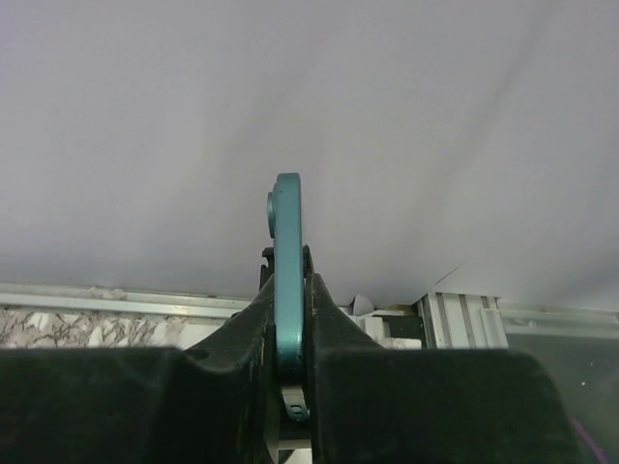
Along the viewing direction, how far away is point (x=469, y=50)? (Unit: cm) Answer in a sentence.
Point (x=469, y=50) has a depth from the camera of 17.8cm.

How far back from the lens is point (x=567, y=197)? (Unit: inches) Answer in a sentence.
Point (x=567, y=197) lies at roughly 11.0in from the camera.

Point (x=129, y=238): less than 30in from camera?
Yes

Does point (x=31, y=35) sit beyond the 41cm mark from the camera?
No

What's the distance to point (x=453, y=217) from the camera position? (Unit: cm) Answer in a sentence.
From the viewpoint of this photo, point (x=453, y=217) is 29.9cm away.

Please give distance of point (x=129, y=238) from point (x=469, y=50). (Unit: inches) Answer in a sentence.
The Euclidean distance from point (x=129, y=238) to point (x=469, y=50) measures 10.9in.

